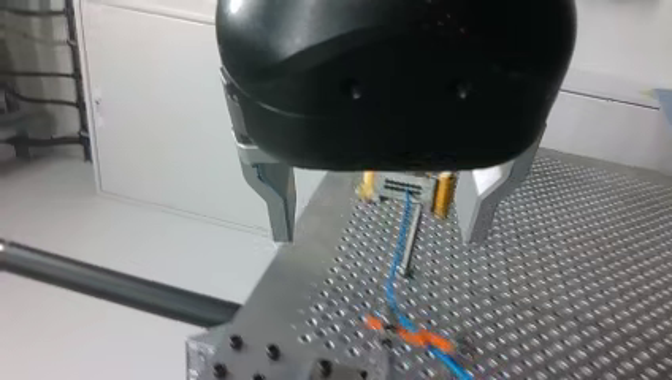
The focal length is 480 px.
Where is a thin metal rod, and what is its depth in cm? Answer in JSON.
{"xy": [157, 298], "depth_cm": 45.7}
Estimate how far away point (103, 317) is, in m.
1.332
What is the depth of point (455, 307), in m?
0.458
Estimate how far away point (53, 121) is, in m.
2.008
